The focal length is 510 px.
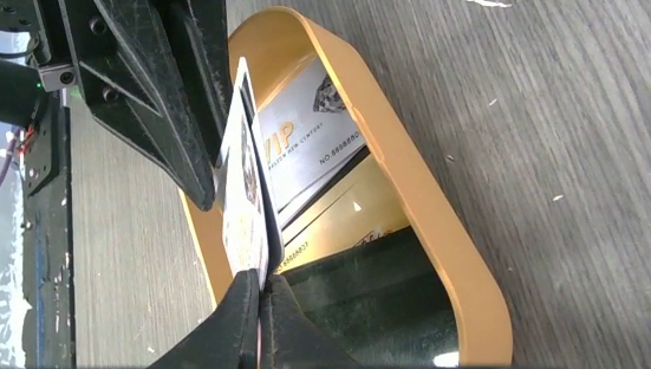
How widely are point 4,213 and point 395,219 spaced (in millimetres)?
536

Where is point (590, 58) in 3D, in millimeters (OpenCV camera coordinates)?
(85, -40, 178)

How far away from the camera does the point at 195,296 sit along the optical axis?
29.6cm

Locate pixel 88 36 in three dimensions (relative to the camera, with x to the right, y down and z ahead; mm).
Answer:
(-91, -57, 190)

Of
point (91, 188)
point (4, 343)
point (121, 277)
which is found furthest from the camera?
point (4, 343)

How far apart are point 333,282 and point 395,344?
1.43 inches

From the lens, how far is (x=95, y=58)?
0.638ft

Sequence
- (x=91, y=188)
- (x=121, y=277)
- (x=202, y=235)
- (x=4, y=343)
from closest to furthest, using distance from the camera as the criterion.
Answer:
(x=202, y=235) → (x=121, y=277) → (x=91, y=188) → (x=4, y=343)

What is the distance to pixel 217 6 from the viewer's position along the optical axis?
0.181 meters

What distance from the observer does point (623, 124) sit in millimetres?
168

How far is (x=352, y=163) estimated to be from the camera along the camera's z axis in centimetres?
22.0

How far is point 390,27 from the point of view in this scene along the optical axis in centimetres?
23.6

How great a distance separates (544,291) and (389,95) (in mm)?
103

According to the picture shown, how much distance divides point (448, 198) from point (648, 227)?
6.4cm

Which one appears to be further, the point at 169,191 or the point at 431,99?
the point at 169,191

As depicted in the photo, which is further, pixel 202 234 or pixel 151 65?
pixel 202 234

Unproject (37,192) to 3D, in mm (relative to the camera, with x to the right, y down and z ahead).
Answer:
(-296, 7, 495)

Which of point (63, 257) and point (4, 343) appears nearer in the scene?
point (63, 257)

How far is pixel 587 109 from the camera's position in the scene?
0.176 m

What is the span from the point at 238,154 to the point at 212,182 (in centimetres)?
3.5

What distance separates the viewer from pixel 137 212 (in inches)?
14.07

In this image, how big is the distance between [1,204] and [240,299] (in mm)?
584

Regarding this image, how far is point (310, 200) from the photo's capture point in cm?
23.1
